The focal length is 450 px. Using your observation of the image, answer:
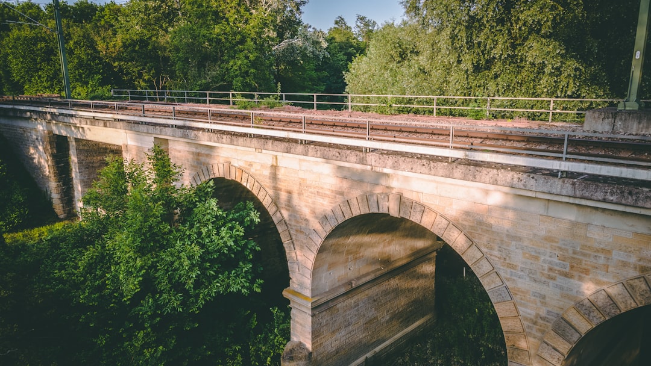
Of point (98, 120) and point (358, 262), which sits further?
point (98, 120)

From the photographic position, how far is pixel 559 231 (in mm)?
6367

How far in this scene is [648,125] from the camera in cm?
784

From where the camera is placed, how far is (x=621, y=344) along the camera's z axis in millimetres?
9023

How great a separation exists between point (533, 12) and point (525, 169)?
12917 millimetres

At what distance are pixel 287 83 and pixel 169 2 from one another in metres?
9.67

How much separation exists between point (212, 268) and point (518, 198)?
6589 mm

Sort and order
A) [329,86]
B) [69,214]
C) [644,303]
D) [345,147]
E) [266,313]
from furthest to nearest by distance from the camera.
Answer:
[329,86], [69,214], [266,313], [345,147], [644,303]

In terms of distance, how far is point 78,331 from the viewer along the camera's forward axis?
10.2 m

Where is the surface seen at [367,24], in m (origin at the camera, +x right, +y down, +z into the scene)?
(5.64, -21.07, 60.16)

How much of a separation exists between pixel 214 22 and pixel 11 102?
37.4 ft

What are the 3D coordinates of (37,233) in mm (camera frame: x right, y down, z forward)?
(-12472, 2202, 19609)

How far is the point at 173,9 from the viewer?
29906mm

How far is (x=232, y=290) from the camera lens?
10180 millimetres

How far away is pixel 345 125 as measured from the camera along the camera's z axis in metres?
11.7

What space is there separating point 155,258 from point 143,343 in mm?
1858

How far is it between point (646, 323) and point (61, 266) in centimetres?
1468

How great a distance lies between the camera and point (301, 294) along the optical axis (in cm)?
1052

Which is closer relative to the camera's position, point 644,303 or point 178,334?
point 644,303

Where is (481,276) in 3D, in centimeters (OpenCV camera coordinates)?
(251, 150, 727)

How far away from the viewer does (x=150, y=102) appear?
888 inches

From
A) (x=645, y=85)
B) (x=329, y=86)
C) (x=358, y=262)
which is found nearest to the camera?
(x=358, y=262)

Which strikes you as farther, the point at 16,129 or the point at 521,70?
the point at 16,129
